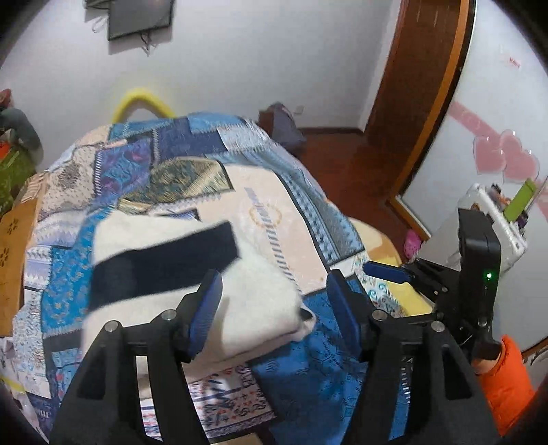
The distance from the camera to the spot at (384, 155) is 189.2 cm.
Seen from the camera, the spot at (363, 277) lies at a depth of 31.6 cm.
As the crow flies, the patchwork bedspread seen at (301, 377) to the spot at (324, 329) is 7.8 cm.
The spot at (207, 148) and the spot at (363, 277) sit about 51.3 cm from each other.
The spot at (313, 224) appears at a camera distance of 35.6 cm.
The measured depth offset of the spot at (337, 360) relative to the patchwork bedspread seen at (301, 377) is 2.8 cm.
